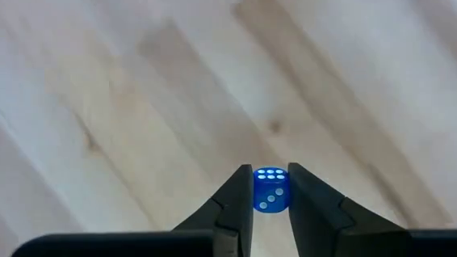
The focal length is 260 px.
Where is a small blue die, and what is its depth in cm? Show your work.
Pixel: (271, 200)
Edge pixels: (271, 167), (271, 212)
Size in pixels = 212 - 167 = 45 px
True size ~ 1.7 cm
Depth = focal length * true size / size in pixels = 260 * 1.7 / 45 = 9.8 cm
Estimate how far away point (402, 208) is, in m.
0.158
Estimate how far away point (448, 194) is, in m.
0.155
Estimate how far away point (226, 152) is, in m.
0.164
